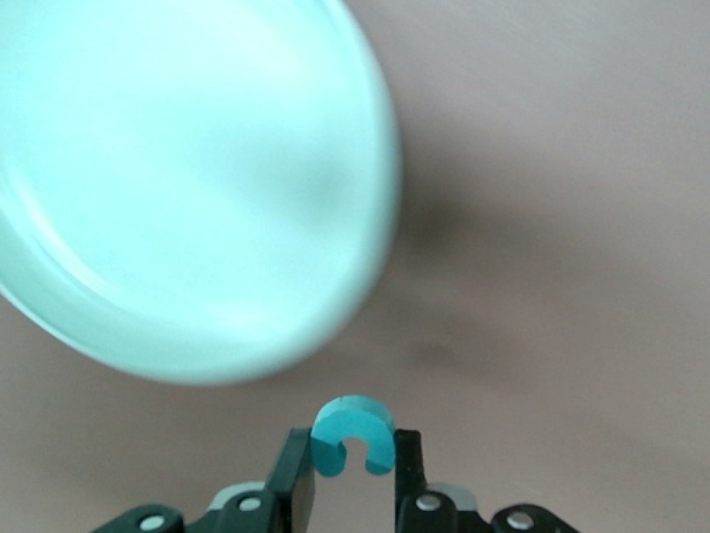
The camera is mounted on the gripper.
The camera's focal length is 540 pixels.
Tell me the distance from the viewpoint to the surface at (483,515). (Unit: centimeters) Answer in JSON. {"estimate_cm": 27.2}
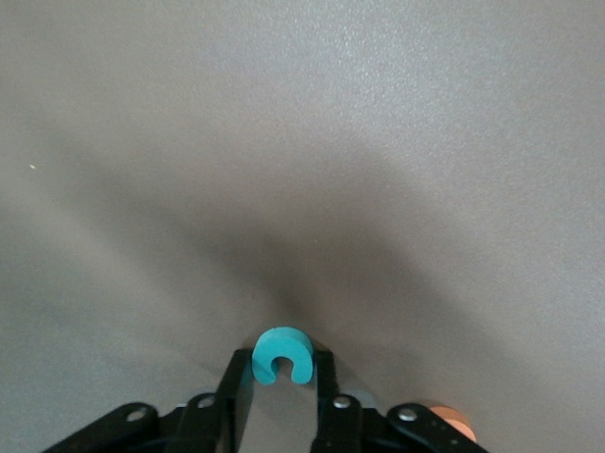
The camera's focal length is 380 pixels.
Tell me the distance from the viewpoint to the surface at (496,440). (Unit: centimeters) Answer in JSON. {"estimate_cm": 15.6}
